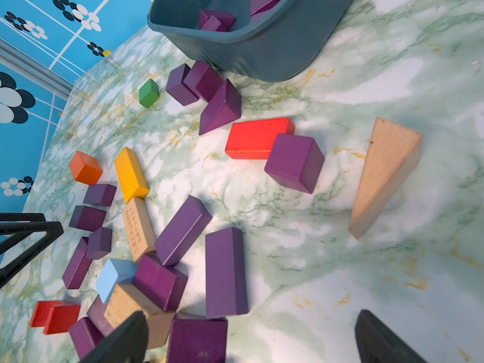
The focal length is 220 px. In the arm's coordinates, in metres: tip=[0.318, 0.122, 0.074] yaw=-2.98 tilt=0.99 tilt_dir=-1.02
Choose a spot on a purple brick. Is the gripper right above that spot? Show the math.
Purple brick: at (191, 219)
Spot straight below the gripper: (296, 317)
Gap right in the image ≈ -0.086 m
Gap up in the image ≈ 0.073 m
Image right, in the arm's axes = (cos(yaw), sin(yaw)) = (cos(-2.98), sin(-2.98)) = (-0.987, -0.161)
Image up, in the arm's axes = (-sin(yaw), cos(yaw)) = (0.161, -0.987)
Move = gap right × image right + gap up × image up = -0.086 × (-0.987, -0.161) + 0.073 × (0.161, -0.987) = (0.097, -0.058) m
Goal = tip + move = (0.318, 0.122) + (0.097, -0.058) = (0.415, 0.064) m
Distance to move = √(0.097² + (-0.058)²) = 0.113 m
Lined up (within 0.02 m)? 0.113 ≥ 0.02, so no
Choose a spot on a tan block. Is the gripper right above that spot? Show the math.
Tan block: at (129, 301)
Spot straight below the gripper: (296, 317)
Gap right in the image ≈ -0.138 m
Gap up in the image ≈ 0.008 m
Image right, in the arm's axes = (cos(yaw), sin(yaw)) = (cos(-2.98), sin(-2.98)) = (-0.987, -0.161)
Image up, in the arm's axes = (-sin(yaw), cos(yaw)) = (0.161, -0.987)
Move = gap right × image right + gap up × image up = -0.138 × (-0.987, -0.161) + 0.008 × (0.161, -0.987) = (0.137, 0.014) m
Goal = tip + move = (0.318, 0.122) + (0.137, 0.014) = (0.455, 0.136) m
Distance to move = √(0.137² + 0.014²) = 0.138 m
Lined up (within 0.02 m)? 0.138 ≥ 0.02, so no
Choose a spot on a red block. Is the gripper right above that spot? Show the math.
Red block: at (251, 138)
Spot straight below the gripper: (296, 317)
Gap right in the image ≈ -0.022 m
Gap up in the image ≈ 0.130 m
Image right, in the arm's axes = (cos(yaw), sin(yaw)) = (cos(-2.98), sin(-2.98)) = (-0.987, -0.161)
Image up, in the arm's axes = (-sin(yaw), cos(yaw)) = (0.161, -0.987)
Move = gap right × image right + gap up × image up = -0.022 × (-0.987, -0.161) + 0.130 × (0.161, -0.987) = (0.043, -0.125) m
Goal = tip + move = (0.318, 0.122) + (0.043, -0.125) = (0.361, -0.003) m
Distance to move = √(0.043² + (-0.125)²) = 0.132 m
Lined up (within 0.02 m)? 0.132 ≥ 0.02, so no
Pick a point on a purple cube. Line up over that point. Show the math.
Purple cube: at (296, 157)
Spot straight below the gripper: (296, 317)
Gap right in the image ≈ 0.019 m
Gap up in the image ≈ 0.091 m
Image right, in the arm's axes = (cos(yaw), sin(yaw)) = (cos(-2.98), sin(-2.98)) = (-0.987, -0.161)
Image up, in the arm's axes = (-sin(yaw), cos(yaw)) = (0.161, -0.987)
Move = gap right × image right + gap up × image up = 0.019 × (-0.987, -0.161) + 0.091 × (0.161, -0.987) = (-0.004, -0.093) m
Goal = tip + move = (0.318, 0.122) + (-0.004, -0.093) = (0.314, 0.029) m
Distance to move = √((-0.004)² + (-0.093)²) = 0.093 m
Lined up before the move (within 0.02 m)? 0.093 ≥ 0.02, so no
